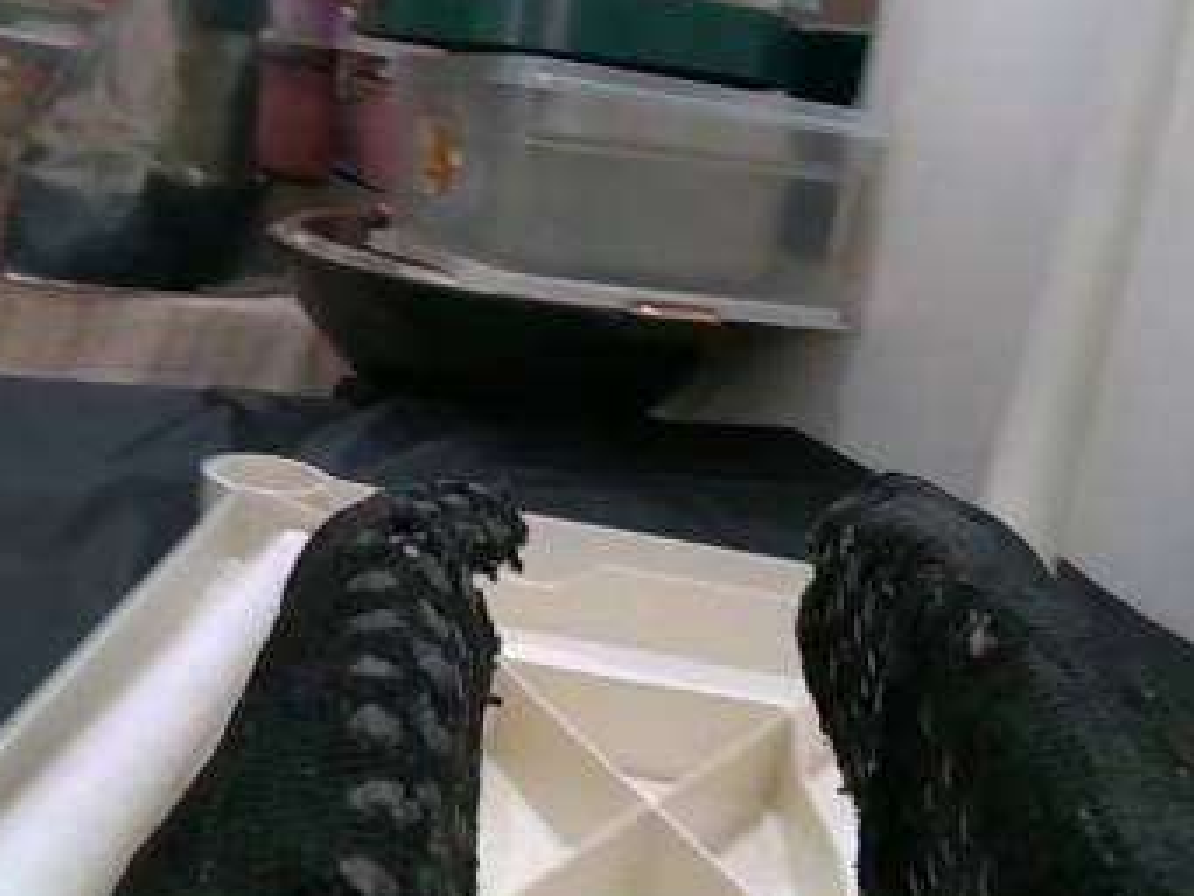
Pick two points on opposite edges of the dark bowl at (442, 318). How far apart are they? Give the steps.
Real span ≈ 25.2 cm
Edges: (295, 272), (672, 391)
Span in pixels = √((672 − 295)² + (391 − 272)²) = 395 px
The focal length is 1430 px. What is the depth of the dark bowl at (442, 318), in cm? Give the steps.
Distance from the camera = focal length × real span / span in pixels = 1430 × 25.2 / 395 = 91.2 cm
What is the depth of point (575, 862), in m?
0.346
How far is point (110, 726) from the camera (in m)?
0.362
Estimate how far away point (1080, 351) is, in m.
0.547
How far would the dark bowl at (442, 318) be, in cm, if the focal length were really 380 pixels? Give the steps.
Distance from the camera = focal length × real span / span in pixels = 380 × 25.2 / 395 = 24.2 cm
